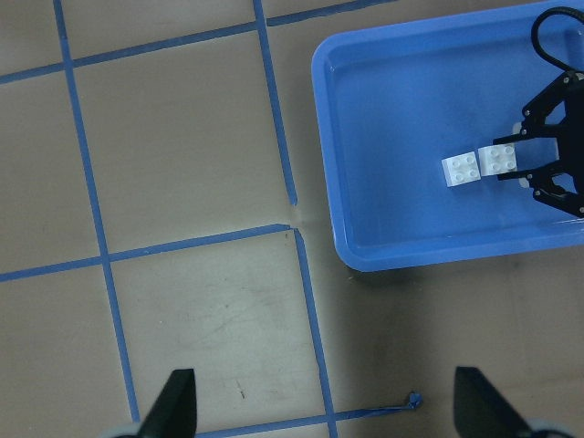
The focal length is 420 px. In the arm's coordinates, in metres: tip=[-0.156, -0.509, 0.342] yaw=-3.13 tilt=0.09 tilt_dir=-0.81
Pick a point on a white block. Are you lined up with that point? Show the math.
White block: at (461, 168)
Going straight down, the gripper lands at: (322, 256)
Error right in the image ≈ 0.156 m
Error up in the image ≈ 0.102 m
Image right, in the arm's axes = (cos(yaw), sin(yaw)) = (cos(-3.13), sin(-3.13)) = (-1.000, -0.012)
Image up, in the arm's axes = (-sin(yaw), cos(yaw)) = (0.012, -1.000)
Move = error right × image right + error up × image up = 0.156 × (-1.000, -0.012) + 0.102 × (0.012, -1.000) = (-0.155, -0.104) m
Target = tip + move = (-0.156, -0.509) + (-0.155, -0.104) = (-0.311, -0.613) m
Length of the move = √((-0.155)² + (-0.104)²) = 0.187 m
Lined up (within 0.02 m)? 0.187 ≥ 0.02, so no
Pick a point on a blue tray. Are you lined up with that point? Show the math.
Blue tray: at (418, 93)
Going straight down, the gripper lands at: (322, 256)
Error right in the image ≈ 0.113 m
Error up in the image ≈ 0.192 m
Image right, in the arm's axes = (cos(yaw), sin(yaw)) = (cos(-3.13), sin(-3.13)) = (-1.000, -0.012)
Image up, in the arm's axes = (-sin(yaw), cos(yaw)) = (0.012, -1.000)
Move = error right × image right + error up × image up = 0.113 × (-1.000, -0.012) + 0.192 × (0.012, -1.000) = (-0.111, -0.193) m
Target = tip + move = (-0.156, -0.509) + (-0.111, -0.193) = (-0.267, -0.702) m
Length of the move = √((-0.111)² + (-0.193)²) = 0.223 m
Lined up (within 0.02 m)? 0.223 ≥ 0.02, so no
